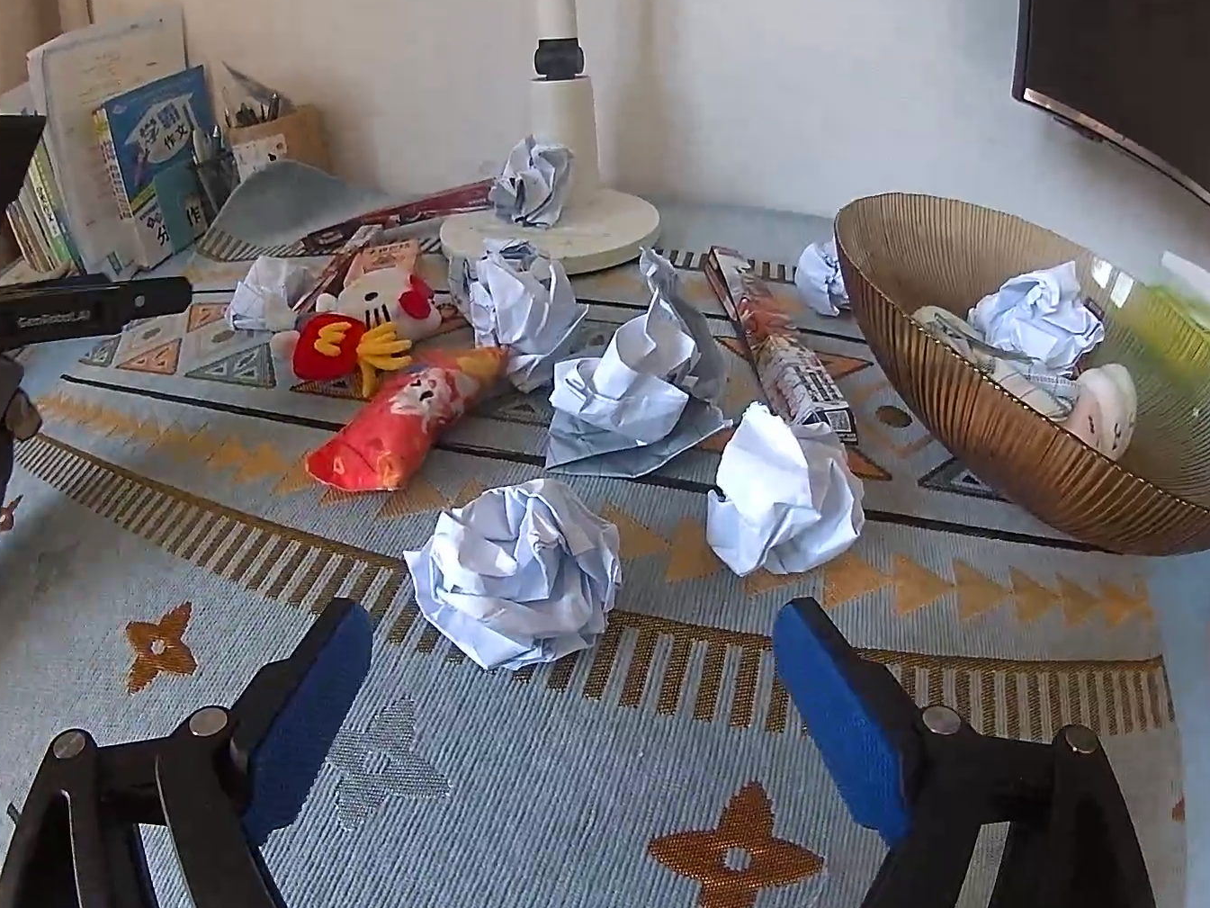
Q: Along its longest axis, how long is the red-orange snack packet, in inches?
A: 3.2
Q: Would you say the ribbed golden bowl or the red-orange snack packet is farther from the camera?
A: ribbed golden bowl
